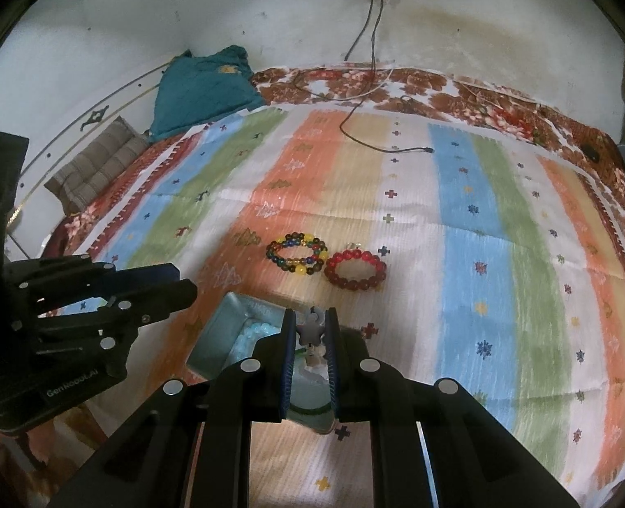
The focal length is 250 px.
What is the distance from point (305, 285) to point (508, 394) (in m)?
0.28

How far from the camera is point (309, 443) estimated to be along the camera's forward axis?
0.19 m

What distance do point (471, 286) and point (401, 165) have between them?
10.55 inches

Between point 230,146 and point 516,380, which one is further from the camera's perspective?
point 230,146

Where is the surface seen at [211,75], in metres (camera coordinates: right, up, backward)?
(-0.386, 0.680, -0.730)

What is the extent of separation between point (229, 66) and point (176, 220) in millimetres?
841

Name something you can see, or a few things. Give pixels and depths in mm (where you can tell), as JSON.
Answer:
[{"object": "striped cloth", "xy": [458, 219], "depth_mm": 342}, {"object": "multicoloured bead bracelet", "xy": [297, 252]}, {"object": "black cable", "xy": [387, 151]}, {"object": "metal tin", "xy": [216, 338], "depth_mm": 230}]

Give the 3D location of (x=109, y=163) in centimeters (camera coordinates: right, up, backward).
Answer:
(-65.4, 29.4, -57.9)

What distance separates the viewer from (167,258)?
0.36m

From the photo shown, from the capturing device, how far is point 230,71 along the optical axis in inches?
30.73

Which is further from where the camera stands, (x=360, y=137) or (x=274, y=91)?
(x=274, y=91)

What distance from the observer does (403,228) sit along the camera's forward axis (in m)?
0.34

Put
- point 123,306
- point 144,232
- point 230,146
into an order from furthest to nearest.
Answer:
1. point 230,146
2. point 144,232
3. point 123,306

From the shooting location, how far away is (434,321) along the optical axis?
0.26 meters

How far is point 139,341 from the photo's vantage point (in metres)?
0.27

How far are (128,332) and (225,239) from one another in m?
0.29

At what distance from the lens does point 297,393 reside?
0.748 feet

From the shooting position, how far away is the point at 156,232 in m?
0.41
